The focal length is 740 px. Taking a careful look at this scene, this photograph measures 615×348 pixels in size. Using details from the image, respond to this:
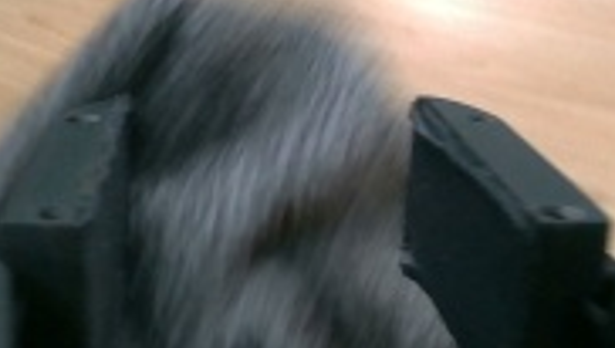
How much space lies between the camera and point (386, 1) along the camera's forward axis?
0.384m

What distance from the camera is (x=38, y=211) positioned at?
0.230 ft

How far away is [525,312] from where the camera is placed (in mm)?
77

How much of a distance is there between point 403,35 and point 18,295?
305 mm

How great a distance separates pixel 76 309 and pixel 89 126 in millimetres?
26

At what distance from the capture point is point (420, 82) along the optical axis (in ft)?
1.054

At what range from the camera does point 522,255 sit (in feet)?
0.250

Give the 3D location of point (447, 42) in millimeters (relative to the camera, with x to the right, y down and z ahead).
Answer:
(64, -61, 347)

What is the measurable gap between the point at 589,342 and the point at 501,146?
24 millimetres

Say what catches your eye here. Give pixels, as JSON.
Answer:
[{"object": "grey cloth", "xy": [258, 265]}]

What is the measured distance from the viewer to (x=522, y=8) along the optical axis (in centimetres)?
36.7

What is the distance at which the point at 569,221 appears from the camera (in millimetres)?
74

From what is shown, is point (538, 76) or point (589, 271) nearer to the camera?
point (589, 271)

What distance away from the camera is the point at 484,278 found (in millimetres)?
85

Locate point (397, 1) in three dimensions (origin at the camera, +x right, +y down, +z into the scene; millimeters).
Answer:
(45, -89, 383)

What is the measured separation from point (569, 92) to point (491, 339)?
0.246 meters
